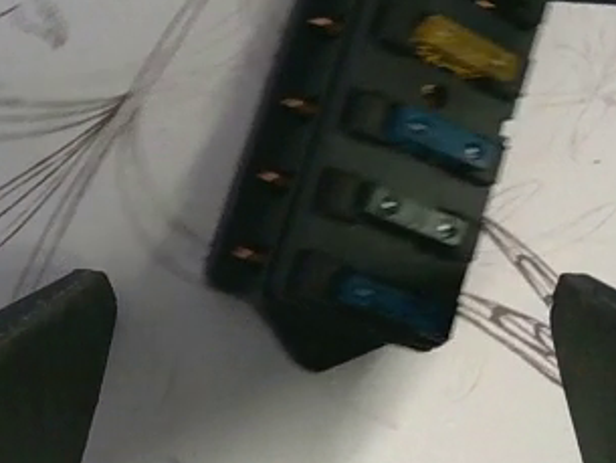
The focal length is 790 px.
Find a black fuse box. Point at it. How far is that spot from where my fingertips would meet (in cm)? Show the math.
Where the fingertips would meet: at (303, 288), depth ~ 15.0 cm
Black fuse box: at (346, 235), depth ~ 14.0 cm
Forward = object depth - fingertip depth = 14.0 - 15.0 = -1.0 cm
Right of the fingertips ~ 0.8 cm
Down from the fingertips ~ -1.0 cm
Distance = sqrt(forward**2 + right**2 + down**2) = sqrt((-1.0)**2 + 0.8**2 + (-1.0)**2) = 1.6 cm
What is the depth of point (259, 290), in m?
0.150
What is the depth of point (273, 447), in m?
0.166
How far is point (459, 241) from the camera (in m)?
0.142
